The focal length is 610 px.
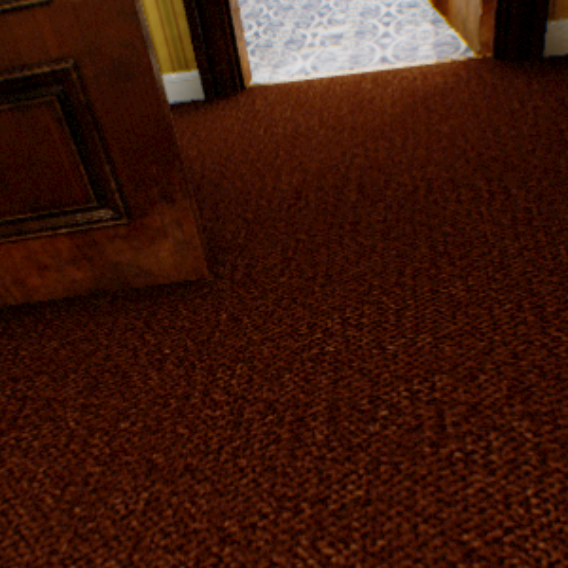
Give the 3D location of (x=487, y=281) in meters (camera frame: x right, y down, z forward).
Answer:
(0.57, 0.00, 1.76)

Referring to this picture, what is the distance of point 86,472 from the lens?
139 cm

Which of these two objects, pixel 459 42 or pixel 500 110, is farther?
pixel 459 42

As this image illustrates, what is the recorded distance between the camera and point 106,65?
1.59 metres

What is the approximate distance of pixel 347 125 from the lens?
9.17ft

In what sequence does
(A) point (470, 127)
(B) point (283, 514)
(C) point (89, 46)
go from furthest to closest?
1. (A) point (470, 127)
2. (C) point (89, 46)
3. (B) point (283, 514)

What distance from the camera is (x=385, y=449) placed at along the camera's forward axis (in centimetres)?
133

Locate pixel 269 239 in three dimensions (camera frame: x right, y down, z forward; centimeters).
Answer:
(-6, -15, 212)

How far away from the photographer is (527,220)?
1.97 metres

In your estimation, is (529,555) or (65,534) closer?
(529,555)

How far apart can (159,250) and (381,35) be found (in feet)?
8.27

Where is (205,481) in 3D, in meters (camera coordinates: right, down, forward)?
(-0.18, 0.45, 1.32)

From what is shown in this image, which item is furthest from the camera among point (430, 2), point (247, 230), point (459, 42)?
point (430, 2)

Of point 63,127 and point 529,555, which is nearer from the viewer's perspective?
point 529,555

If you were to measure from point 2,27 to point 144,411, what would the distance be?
1.03 m

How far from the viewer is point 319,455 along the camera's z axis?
1.34 metres

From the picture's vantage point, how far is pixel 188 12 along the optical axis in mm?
3087

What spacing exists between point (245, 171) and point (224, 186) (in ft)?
0.45

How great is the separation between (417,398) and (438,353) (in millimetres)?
166

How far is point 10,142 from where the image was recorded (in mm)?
1691

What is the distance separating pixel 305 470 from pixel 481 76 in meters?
2.34

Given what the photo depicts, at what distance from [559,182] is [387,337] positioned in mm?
944

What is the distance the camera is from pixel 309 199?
7.55 feet
